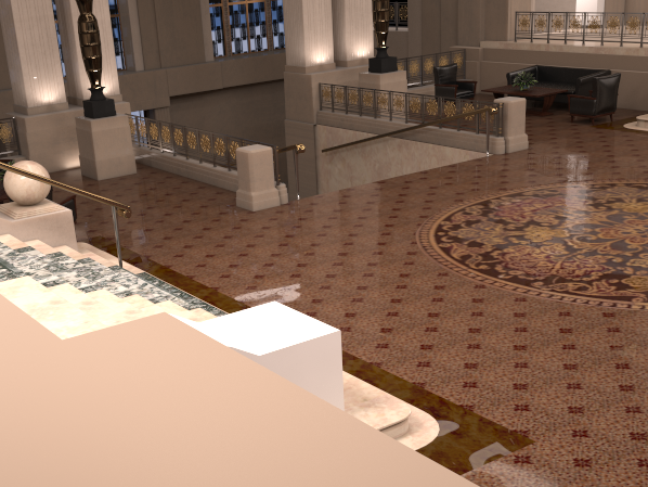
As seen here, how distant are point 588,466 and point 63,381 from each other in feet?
11.2

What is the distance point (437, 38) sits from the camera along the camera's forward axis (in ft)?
77.1

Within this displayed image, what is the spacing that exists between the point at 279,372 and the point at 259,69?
68.8 ft

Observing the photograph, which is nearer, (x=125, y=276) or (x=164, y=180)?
(x=125, y=276)

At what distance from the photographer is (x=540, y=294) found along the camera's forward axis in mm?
9420

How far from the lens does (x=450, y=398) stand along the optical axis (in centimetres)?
728

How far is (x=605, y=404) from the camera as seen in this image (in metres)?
7.07

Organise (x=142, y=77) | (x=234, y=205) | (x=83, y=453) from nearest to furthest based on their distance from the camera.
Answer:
1. (x=83, y=453)
2. (x=234, y=205)
3. (x=142, y=77)

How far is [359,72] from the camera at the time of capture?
2005cm

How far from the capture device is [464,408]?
7.10 m

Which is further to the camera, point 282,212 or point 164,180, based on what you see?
point 164,180

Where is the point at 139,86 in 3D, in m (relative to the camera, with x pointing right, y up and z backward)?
(-4.65, 3.92, -24.39)

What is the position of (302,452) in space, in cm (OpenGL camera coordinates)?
(-10, -102, -458)

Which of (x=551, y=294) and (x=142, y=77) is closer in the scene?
(x=551, y=294)

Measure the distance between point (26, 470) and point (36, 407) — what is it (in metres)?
0.73

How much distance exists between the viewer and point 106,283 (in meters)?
8.55

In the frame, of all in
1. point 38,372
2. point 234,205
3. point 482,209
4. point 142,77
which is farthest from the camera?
point 142,77

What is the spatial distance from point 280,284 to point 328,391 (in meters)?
3.58

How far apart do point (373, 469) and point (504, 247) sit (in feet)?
22.5

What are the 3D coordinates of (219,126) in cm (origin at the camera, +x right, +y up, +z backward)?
(-289, 319, -2672)

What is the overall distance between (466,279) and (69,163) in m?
9.13

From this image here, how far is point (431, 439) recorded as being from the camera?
6.64m

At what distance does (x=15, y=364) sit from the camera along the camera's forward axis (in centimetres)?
582
